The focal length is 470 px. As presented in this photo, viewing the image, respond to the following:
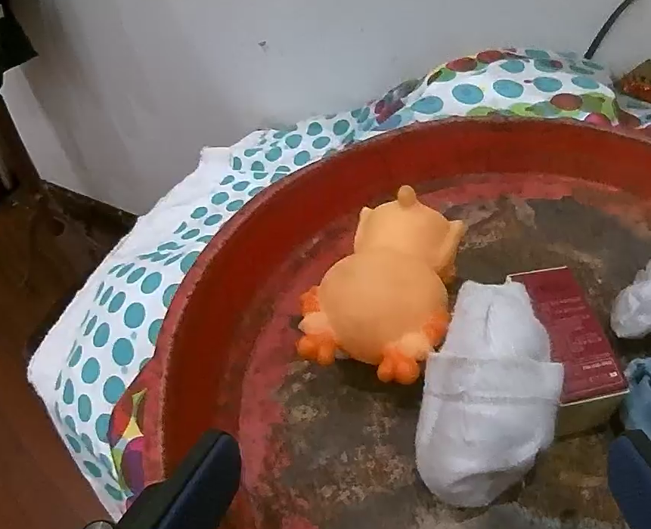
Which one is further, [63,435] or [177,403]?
[63,435]

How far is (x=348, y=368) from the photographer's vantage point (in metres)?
0.194

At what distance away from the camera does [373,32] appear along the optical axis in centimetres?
52.6

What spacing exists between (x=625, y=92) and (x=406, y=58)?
0.860ft

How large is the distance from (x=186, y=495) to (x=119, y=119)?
1160 mm

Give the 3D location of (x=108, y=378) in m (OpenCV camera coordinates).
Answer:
(-0.202, 0.096, 0.384)

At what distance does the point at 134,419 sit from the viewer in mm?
195

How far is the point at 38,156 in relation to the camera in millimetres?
1690

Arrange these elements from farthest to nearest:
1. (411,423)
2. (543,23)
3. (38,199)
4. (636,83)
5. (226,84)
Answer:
1. (38,199)
2. (226,84)
3. (543,23)
4. (636,83)
5. (411,423)

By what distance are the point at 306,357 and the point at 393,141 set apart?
0.148 m

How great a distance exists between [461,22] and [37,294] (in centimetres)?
153.4

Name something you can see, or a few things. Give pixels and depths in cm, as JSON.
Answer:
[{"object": "orange toy animal", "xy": [381, 297], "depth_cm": 16.6}, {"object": "dark red box", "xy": [578, 335], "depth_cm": 14.9}, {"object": "round red tray", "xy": [215, 320], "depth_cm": 20.2}]

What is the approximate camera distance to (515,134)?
266 millimetres

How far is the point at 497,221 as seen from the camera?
24.9 cm

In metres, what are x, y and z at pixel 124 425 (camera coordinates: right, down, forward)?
(-0.097, 0.071, 0.194)

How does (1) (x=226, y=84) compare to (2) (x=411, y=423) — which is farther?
(1) (x=226, y=84)

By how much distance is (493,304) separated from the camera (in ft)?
0.454

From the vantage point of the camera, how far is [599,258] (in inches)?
8.44
